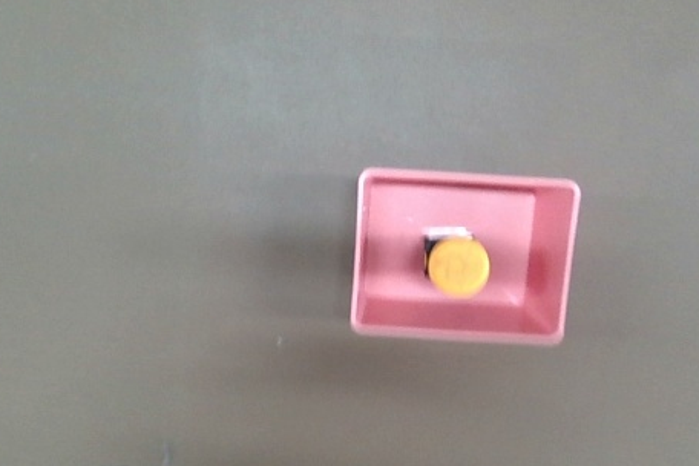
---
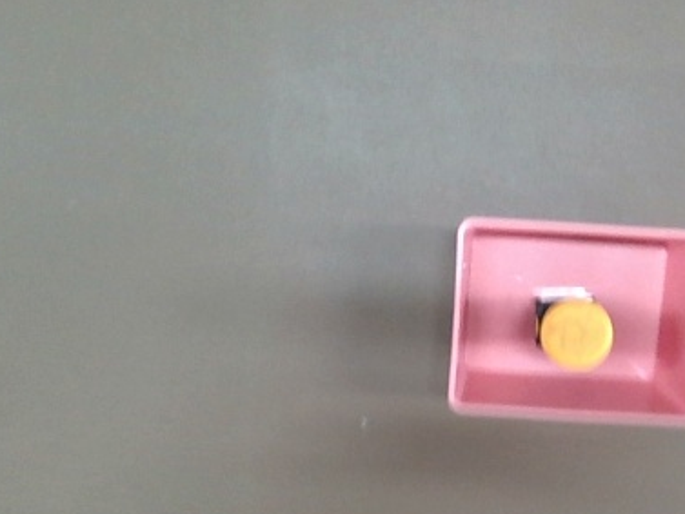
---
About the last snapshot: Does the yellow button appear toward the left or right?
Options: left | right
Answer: right
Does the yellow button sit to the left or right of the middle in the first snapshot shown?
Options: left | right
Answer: right
